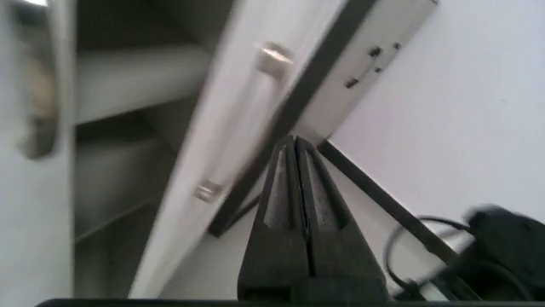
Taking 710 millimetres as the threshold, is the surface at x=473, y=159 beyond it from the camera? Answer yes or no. yes
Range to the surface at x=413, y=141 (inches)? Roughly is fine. 41 inches
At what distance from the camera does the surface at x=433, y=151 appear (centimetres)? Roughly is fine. 102 centimetres
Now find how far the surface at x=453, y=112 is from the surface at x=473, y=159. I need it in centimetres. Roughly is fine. 24 centimetres
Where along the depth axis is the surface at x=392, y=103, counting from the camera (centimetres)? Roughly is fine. 105 centimetres
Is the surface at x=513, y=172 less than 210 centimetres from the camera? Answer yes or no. yes
